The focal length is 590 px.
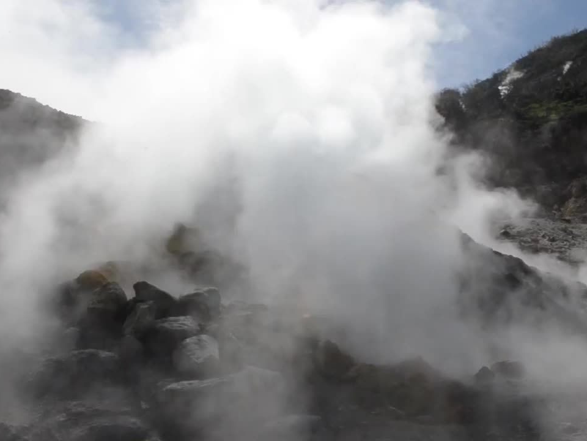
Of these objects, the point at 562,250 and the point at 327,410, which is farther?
the point at 562,250

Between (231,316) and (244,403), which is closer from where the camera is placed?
(244,403)

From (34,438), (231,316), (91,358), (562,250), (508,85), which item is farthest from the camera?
(508,85)

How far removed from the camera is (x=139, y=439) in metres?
5.15

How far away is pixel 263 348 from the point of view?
22.2 feet

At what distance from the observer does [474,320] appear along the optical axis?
8.05 m

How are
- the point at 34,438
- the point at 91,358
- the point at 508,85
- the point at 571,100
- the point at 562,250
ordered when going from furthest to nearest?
1. the point at 508,85
2. the point at 571,100
3. the point at 562,250
4. the point at 91,358
5. the point at 34,438

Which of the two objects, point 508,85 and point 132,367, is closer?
point 132,367

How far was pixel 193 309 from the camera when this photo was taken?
7062 mm

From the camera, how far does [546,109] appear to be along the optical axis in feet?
74.3

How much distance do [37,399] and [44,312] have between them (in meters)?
1.76

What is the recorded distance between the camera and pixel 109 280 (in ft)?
25.5

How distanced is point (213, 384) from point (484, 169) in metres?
16.3

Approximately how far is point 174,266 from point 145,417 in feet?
12.4

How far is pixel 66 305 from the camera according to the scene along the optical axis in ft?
24.3

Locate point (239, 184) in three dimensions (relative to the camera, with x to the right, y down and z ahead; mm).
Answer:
(-894, -601, 9748)

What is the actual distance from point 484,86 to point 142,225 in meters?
30.3

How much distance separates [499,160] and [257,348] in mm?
15703

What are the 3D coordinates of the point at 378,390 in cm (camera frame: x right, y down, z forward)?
(89, 177, 615)

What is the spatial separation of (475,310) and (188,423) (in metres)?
4.47

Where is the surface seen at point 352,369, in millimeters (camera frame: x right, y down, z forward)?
(646, 1623, 6445)

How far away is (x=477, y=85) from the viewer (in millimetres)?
35183

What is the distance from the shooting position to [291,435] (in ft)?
17.5
